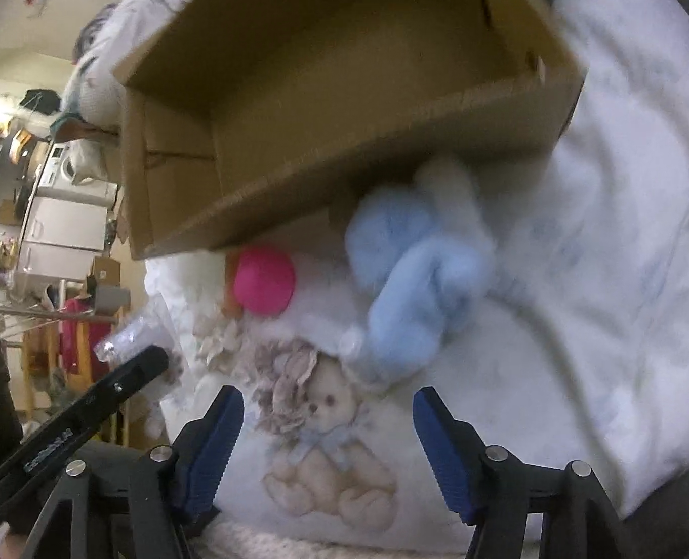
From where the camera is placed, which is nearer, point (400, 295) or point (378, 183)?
point (400, 295)

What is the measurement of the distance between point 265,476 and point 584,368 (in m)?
0.23

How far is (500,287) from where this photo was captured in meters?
0.15

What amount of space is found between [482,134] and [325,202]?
0.350 ft

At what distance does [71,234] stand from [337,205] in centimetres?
279.6

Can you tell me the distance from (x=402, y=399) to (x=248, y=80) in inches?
12.07

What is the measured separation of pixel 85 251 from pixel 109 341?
8.705ft

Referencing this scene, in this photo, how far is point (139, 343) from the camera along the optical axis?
16.3 cm

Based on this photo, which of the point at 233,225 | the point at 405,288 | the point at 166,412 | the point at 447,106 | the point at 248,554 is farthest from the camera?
the point at 166,412

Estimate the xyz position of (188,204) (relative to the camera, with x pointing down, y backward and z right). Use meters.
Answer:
(-0.071, -0.251, -0.140)

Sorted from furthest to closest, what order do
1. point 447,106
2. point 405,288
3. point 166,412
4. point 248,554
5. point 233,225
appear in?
point 166,412
point 248,554
point 233,225
point 405,288
point 447,106

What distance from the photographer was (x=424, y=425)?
0.308 feet

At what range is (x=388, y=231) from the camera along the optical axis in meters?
0.14

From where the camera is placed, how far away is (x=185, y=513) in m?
0.05

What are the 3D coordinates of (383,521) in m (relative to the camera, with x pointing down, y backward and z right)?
(0.154, -0.154, 0.028)

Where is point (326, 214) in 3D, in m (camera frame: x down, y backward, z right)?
(-0.045, -0.212, -0.012)

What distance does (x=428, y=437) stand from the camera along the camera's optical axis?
8.9cm

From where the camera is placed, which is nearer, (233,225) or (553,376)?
(553,376)

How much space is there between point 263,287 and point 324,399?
0.09 m

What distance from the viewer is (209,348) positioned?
0.23 metres

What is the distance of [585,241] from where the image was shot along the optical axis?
0.12 meters

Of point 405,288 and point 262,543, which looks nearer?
point 405,288

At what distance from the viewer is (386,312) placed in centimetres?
12.4
